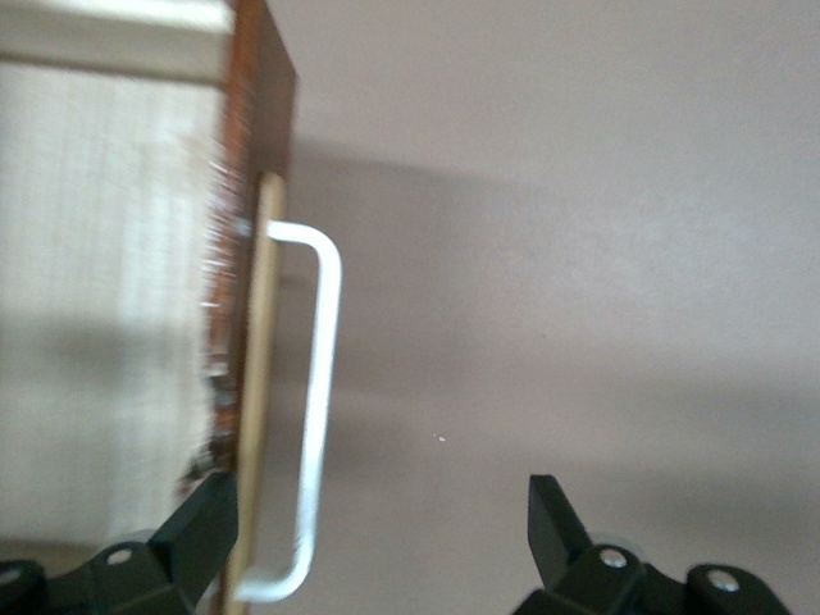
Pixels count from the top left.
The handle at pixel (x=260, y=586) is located 9.7cm from the end effector's fingertips.
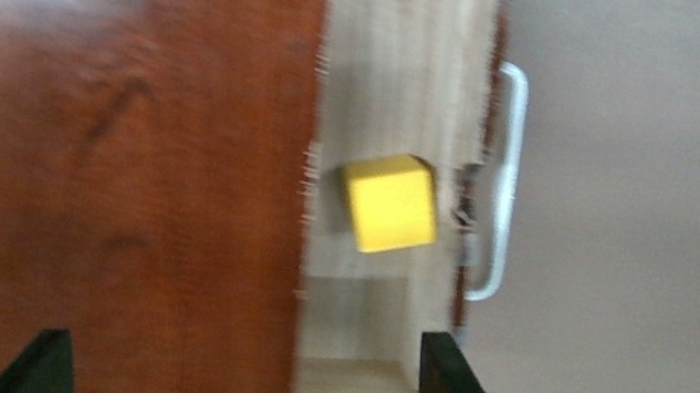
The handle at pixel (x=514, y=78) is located 44.1cm from the end effector's fingertips.
